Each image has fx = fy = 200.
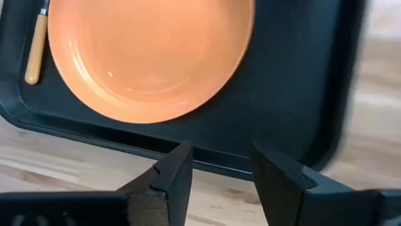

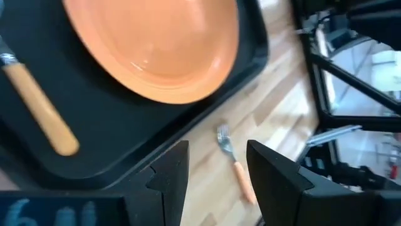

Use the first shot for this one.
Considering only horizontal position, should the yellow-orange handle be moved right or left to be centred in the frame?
right
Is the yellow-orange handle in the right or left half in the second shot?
left
